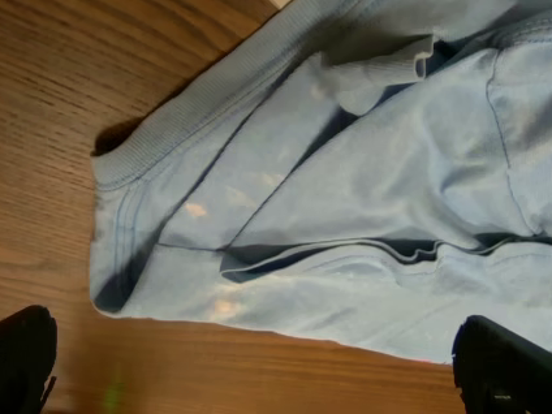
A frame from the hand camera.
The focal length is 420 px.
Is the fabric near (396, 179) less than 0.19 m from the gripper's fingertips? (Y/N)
Y
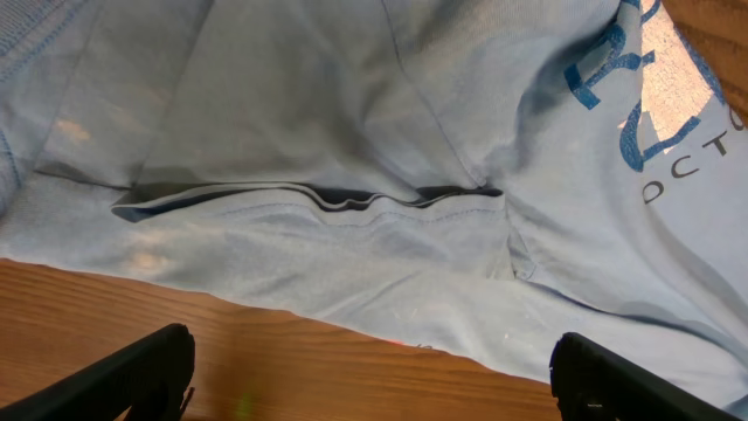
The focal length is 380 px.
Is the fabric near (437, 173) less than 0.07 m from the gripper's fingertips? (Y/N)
N
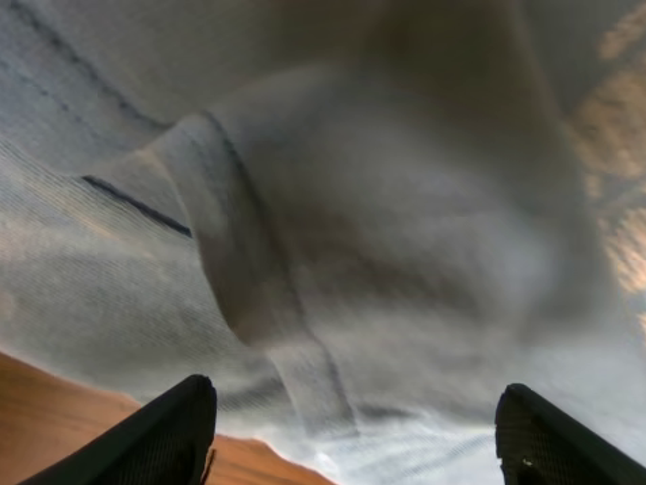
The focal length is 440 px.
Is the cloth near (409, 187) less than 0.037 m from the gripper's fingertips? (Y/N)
N
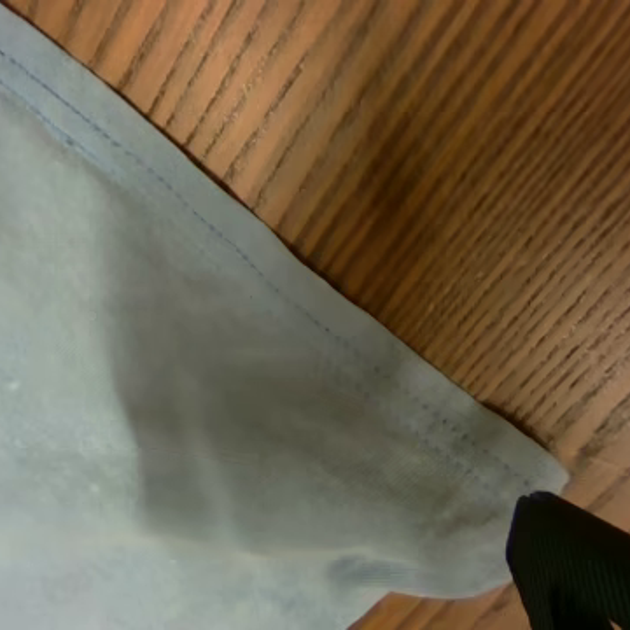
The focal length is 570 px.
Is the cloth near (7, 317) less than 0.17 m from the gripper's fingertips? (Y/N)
Y
